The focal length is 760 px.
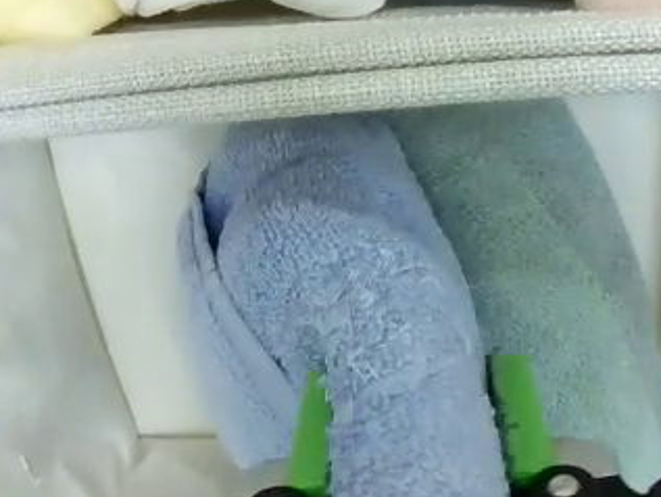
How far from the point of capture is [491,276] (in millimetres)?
211

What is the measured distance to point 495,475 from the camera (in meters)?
0.107

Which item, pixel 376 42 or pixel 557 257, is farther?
pixel 557 257

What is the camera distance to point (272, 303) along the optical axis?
0.155 m

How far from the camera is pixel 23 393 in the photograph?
288mm

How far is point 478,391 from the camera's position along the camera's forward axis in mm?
123

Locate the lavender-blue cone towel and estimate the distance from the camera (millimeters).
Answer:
(343, 293), 143 millimeters

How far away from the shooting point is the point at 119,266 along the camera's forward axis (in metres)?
0.326

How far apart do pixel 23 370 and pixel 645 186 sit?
259 millimetres

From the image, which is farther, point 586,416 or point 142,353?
point 142,353

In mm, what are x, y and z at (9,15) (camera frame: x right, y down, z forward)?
(-93, -66, 198)

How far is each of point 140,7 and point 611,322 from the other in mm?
164

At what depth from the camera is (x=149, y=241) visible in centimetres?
32.0

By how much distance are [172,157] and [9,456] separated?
13.9 cm

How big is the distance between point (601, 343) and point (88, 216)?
21.7 cm

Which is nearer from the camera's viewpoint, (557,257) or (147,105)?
(147,105)

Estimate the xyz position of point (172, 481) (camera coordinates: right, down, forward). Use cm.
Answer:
(-7.5, 11.1, 34.3)

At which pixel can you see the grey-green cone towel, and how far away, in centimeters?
(551, 253), 21.5 centimeters

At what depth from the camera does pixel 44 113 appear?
0.515 feet
